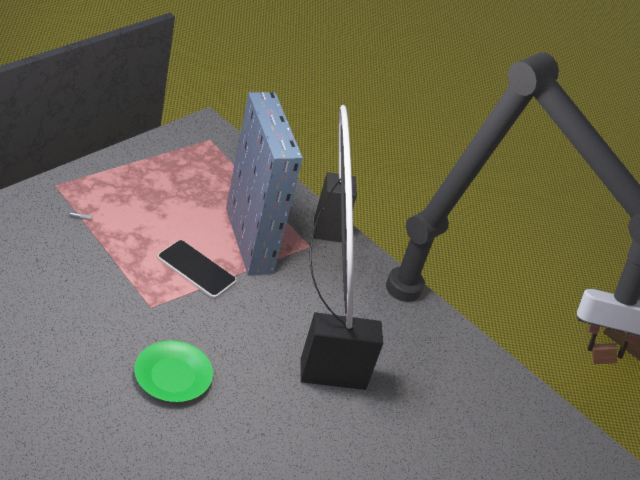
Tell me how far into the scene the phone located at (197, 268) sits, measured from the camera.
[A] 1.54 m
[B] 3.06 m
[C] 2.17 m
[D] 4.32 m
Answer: C
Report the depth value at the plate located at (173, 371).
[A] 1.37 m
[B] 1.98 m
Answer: B
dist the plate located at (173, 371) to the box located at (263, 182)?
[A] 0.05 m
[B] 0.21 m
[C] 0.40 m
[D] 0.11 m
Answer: C
